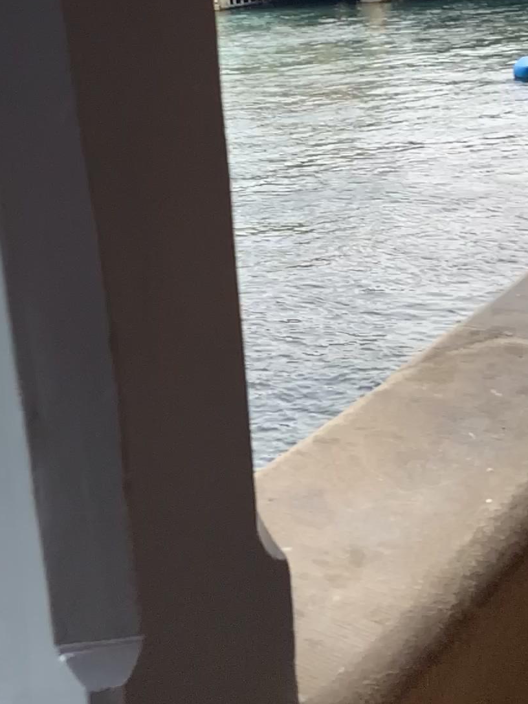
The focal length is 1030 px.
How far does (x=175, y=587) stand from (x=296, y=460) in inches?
28.0

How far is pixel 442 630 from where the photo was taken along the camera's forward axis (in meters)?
1.28

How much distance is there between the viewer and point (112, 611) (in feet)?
2.90

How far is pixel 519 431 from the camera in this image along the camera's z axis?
5.47 feet

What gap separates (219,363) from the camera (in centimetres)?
92

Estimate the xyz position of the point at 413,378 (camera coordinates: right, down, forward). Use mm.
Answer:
(268, 46, 1857)

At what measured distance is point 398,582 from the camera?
1325mm

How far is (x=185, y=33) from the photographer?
0.79 metres

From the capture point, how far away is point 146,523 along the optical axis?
0.88m

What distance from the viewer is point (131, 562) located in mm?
869

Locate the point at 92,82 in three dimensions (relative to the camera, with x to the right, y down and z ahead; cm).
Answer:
(-13, -20, 74)

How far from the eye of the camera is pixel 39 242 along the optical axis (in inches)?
29.9

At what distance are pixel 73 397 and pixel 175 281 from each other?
126 millimetres

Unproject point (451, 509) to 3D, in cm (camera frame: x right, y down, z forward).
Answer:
(26, 22, 147)
